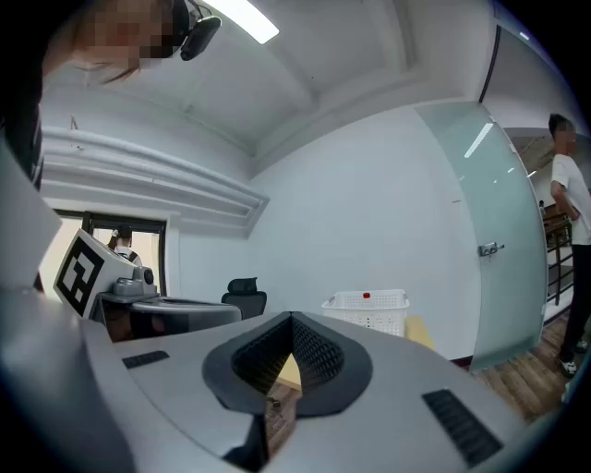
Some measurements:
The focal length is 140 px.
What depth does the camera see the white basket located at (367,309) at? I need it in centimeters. 48.1 cm
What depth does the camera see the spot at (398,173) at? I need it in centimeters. 100.7 cm
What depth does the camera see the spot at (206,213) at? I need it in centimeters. 159.4 cm
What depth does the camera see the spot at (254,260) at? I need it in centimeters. 192.0 cm
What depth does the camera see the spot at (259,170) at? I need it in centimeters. 219.1 cm
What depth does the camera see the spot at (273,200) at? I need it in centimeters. 179.6 cm
